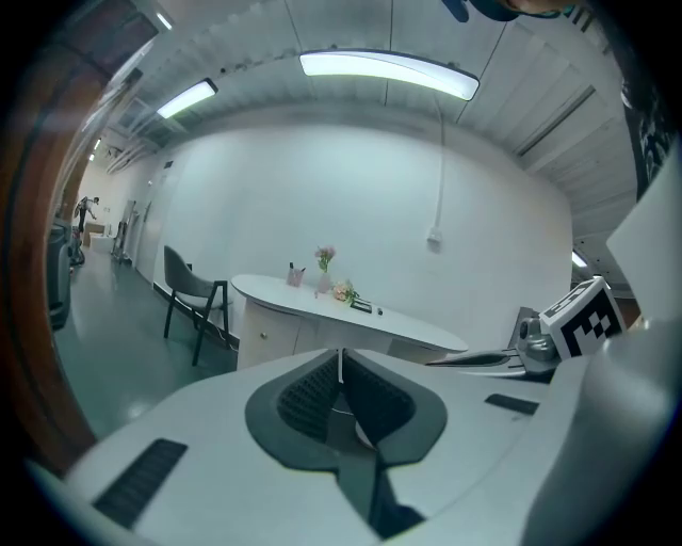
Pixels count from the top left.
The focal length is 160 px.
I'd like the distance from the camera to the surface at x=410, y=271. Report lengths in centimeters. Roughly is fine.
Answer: 111 cm.
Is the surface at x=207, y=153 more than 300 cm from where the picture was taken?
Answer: No.
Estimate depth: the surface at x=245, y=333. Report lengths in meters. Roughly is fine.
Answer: 0.67 m.
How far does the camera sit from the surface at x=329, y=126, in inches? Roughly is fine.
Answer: 49 in.
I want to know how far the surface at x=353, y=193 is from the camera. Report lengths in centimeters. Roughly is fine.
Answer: 118 cm.
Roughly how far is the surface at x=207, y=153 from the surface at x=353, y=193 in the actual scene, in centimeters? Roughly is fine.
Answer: 210 cm.
